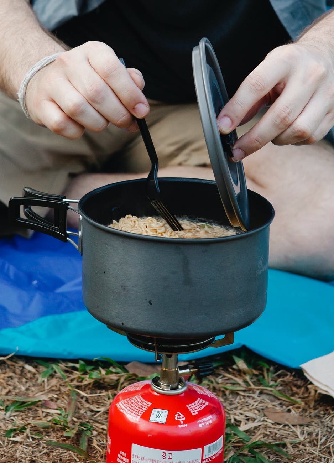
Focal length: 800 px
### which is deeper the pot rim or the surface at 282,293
The surface at 282,293.

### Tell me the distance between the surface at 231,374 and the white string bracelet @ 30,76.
About 44.1 cm.

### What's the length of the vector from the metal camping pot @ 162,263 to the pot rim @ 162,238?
About 2.3 cm.

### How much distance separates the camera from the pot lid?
About 67.5 cm.

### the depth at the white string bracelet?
About 84.9 cm.

